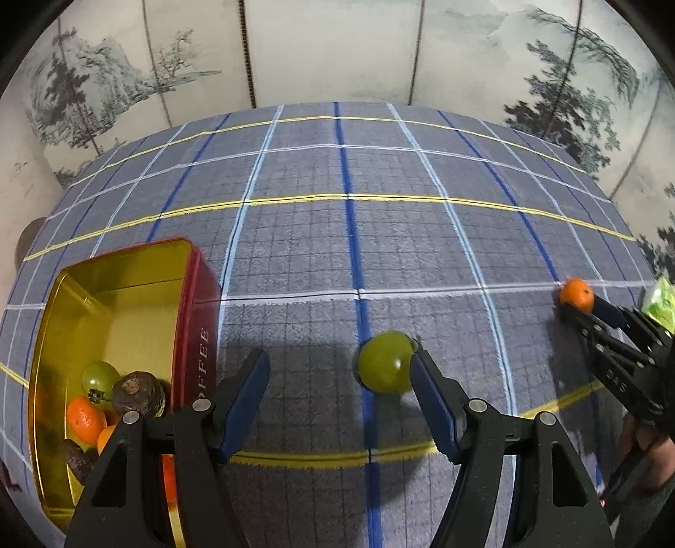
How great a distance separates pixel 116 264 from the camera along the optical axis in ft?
0.495

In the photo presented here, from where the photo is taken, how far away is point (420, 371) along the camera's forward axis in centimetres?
9.9

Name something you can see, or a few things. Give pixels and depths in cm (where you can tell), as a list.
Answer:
- checked tablecloth (380, 245): 20.8 cm
- green fruit (386, 367): 12.8 cm
- red tin (198, 304): 14.0 cm
- orange (577, 294)
- green packet (662, 302)

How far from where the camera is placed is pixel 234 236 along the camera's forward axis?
0.212 meters

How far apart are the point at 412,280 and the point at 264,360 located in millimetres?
128

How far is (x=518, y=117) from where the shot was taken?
0.559m

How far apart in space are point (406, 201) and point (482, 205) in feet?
0.304

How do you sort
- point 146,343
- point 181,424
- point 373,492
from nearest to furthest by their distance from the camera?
point 181,424, point 373,492, point 146,343

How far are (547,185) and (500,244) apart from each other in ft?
0.772

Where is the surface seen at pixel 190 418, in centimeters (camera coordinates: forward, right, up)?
(6.4, -4.7, -4.2)

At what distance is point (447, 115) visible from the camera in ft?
1.318

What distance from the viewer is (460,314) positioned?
0.175 m

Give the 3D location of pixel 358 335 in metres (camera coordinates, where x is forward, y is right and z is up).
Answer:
(0.166, 0.013, -0.033)

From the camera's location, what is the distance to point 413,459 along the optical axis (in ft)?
0.405

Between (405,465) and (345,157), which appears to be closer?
(405,465)

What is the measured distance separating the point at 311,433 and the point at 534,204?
1.179ft

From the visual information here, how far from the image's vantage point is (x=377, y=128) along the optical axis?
0.335 meters

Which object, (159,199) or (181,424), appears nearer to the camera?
(181,424)
